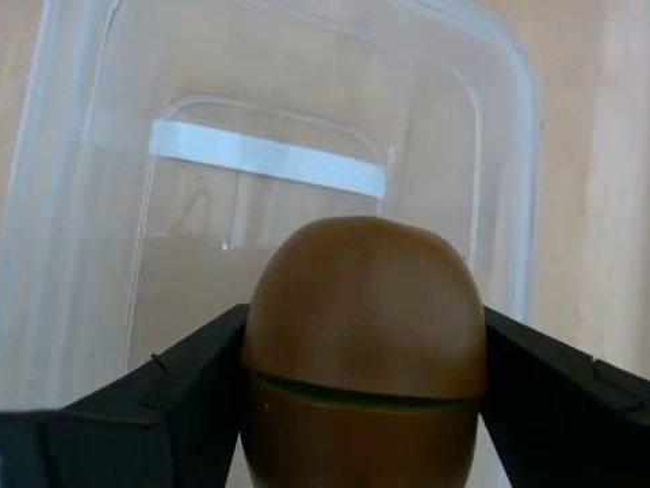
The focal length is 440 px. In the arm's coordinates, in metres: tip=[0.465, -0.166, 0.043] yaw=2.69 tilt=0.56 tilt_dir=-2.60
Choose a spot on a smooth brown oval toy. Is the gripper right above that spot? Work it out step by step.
Smooth brown oval toy: at (363, 346)
Going straight down, the gripper lands at: (353, 321)
Gap right in the picture ≈ -0.013 m, ignoring height (the point only appears right of the landing spot because of the viewpoint)
Gap up in the picture ≈ -0.003 m
Picture right, in the arm's axes = (cos(yaw), sin(yaw)) = (cos(2.69), sin(2.69)) = (-0.900, 0.436)
Picture up, in the arm's axes = (-sin(yaw), cos(yaw)) = (-0.436, -0.900)
Move = gap right · picture right + gap up · picture up = -0.013 · (-0.900, 0.436) + (-0.003) · (-0.436, -0.900) = (0.013, -0.003) m
New position = tip + move = (0.465, -0.166) + (0.013, -0.003) = (0.478, -0.169) m
Distance to move = √(0.013² + (-0.003)²) = 0.013 m
Lined up (within 0.02 m)? 0.013 < 0.02, so yes
